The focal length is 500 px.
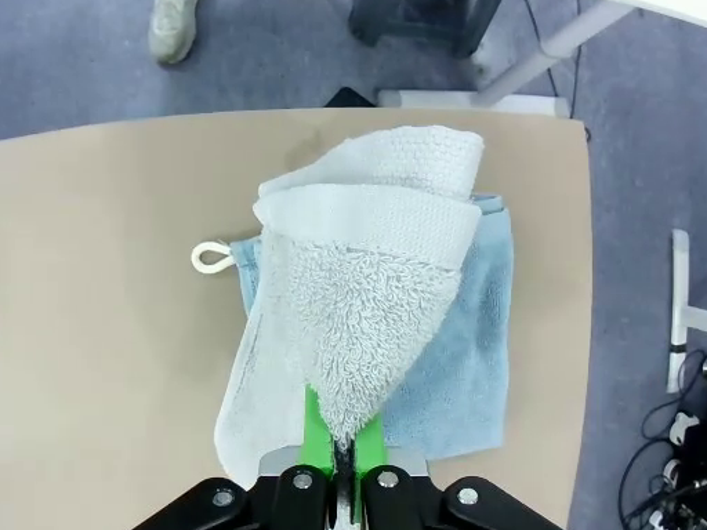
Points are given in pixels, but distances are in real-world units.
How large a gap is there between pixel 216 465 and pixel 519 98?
1194mm

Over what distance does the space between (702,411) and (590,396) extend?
51.8 cm

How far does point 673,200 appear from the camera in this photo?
1.314 meters

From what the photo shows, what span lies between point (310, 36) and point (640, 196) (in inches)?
40.52

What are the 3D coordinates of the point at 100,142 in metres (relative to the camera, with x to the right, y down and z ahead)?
(-0.182, -0.091, 0.324)

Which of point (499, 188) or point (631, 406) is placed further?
point (631, 406)

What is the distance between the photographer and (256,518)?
0.094m

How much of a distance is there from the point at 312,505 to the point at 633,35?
1671mm

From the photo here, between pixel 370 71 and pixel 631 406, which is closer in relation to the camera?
pixel 370 71

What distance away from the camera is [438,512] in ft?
0.309

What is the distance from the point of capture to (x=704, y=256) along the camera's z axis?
133.6cm

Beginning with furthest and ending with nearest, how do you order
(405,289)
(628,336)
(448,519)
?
(628,336) → (405,289) → (448,519)

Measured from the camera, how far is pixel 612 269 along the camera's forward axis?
1.304 m

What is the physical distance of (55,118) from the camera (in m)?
1.139

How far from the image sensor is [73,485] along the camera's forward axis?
330mm

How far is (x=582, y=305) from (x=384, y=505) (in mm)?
319

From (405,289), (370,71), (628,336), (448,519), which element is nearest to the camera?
(448,519)

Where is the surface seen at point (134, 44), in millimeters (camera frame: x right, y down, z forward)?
(-569, -593, 1150)

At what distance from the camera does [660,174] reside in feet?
4.284

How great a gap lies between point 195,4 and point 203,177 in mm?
1090

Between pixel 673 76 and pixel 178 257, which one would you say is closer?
pixel 178 257

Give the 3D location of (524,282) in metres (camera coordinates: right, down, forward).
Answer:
(0.126, 0.012, 0.355)

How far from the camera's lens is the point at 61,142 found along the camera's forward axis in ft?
1.051
